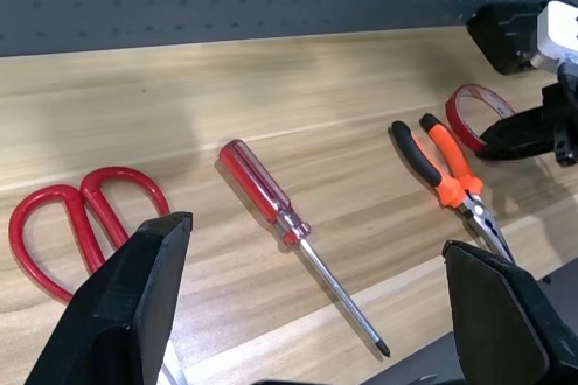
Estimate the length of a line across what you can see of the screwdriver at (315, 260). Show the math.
True size ≈ 18.1 cm
Opposite edges: (226, 144), (389, 355)
Size in pixels = sqrt((389 - 226)^2 + (355 - 144)^2) = 267 px
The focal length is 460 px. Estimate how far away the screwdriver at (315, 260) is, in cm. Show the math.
Distance = focal length * true size / size in pixels = 460 * 18.1 / 267 = 31.2 cm
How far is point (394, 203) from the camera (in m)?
0.357
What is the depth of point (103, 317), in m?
0.081
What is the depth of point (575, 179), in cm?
48.0
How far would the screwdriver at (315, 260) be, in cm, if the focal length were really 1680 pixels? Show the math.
Distance = focal length * true size / size in pixels = 1680 * 18.1 / 267 = 113.9 cm
